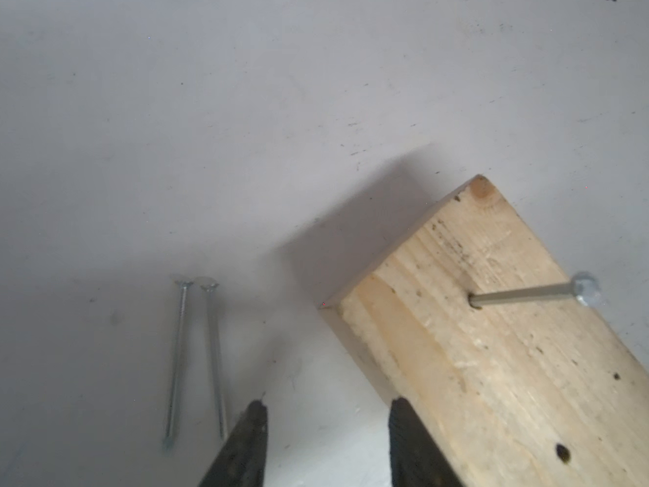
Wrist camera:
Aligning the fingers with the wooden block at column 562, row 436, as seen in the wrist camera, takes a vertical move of two centimetres down.
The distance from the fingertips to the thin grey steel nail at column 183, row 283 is eight centimetres.
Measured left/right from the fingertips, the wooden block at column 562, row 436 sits eight centimetres right.
